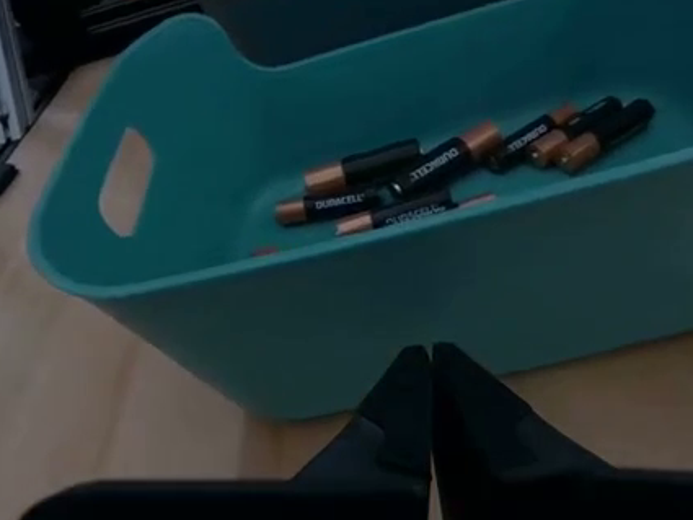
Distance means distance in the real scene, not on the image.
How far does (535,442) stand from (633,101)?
0.610 feet

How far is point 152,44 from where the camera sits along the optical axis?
0.189m

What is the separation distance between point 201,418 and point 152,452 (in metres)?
0.018

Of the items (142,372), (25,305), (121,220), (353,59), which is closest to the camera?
(142,372)

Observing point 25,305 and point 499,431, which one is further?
point 25,305

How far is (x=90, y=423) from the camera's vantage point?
0.597 feet

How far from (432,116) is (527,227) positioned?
14.3cm

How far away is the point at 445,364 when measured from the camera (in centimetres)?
9.2

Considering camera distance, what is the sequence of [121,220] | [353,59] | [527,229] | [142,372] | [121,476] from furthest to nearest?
[121,220]
[353,59]
[142,372]
[121,476]
[527,229]

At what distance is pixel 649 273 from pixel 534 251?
0.032 m

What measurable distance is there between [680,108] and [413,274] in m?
0.160

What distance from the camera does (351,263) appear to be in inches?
3.93

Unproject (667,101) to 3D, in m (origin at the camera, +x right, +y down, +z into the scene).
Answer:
(0.125, -0.061, 0.203)

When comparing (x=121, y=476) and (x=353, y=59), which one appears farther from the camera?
(x=353, y=59)

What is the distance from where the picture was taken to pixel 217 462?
0.158m

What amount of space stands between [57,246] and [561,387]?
134mm

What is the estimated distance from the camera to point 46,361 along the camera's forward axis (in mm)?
210

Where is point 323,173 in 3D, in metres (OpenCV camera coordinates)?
(-0.009, -0.035, 0.221)

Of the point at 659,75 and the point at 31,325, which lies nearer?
the point at 659,75

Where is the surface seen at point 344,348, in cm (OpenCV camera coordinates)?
(0.0, 2.1, 12.4)

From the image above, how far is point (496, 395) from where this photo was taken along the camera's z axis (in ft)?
0.263

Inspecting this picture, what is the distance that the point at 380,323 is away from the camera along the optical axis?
4.60 inches

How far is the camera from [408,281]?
10.6 cm
